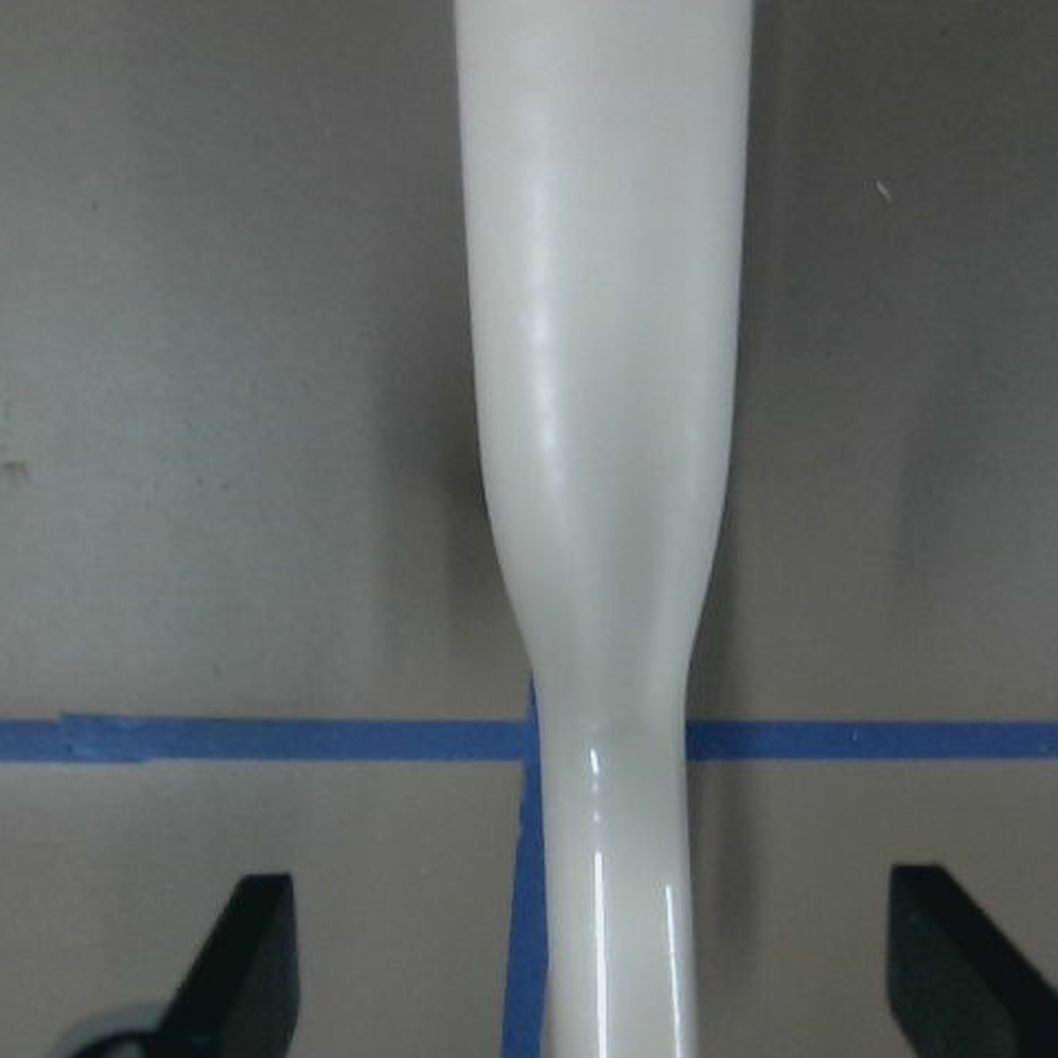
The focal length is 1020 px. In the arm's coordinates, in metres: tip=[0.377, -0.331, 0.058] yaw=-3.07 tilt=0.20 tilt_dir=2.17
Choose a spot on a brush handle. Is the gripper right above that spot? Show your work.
Brush handle: at (605, 109)
Where the gripper would land: (591, 905)
Gap right in the image: about 0.001 m
Gap up in the image: about 0.117 m
Image right, in the arm's axes = (cos(yaw), sin(yaw)) = (cos(-3.07), sin(-3.07)) = (-0.997, -0.072)
Image up, in the arm's axes = (-sin(yaw), cos(yaw)) = (0.072, -0.997)
Move = gap right * image right + gap up * image up = 0.001 * (-0.997, -0.072) + 0.117 * (0.072, -0.997) = (0.007, -0.117) m
New position = tip + move = (0.377, -0.331) + (0.007, -0.117) = (0.384, -0.448) m
Length of the move = sqrt(0.007^2 + (-0.117)^2) = 0.117 m
Lined up (within 0.02 m)? 0.117 >= 0.02, so no
